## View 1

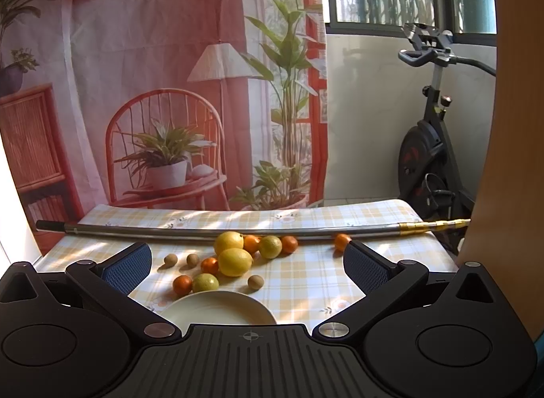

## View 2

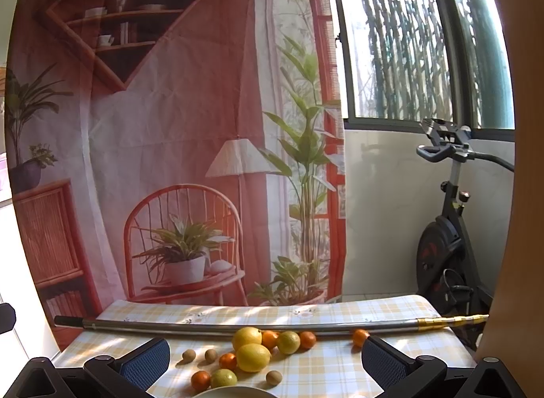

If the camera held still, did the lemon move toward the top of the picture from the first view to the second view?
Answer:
no
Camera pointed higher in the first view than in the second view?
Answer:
no
